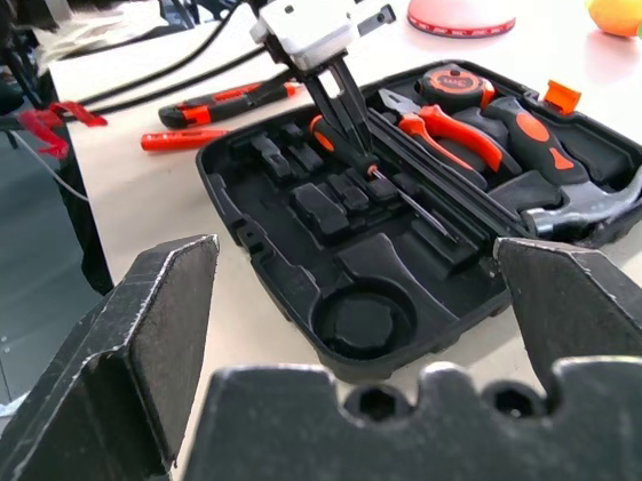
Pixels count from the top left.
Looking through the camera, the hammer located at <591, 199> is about 295 millimeters away.
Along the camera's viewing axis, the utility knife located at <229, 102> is 430 millimeters out.
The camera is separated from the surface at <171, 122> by 426 millimeters.
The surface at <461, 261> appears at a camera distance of 270 millimeters.
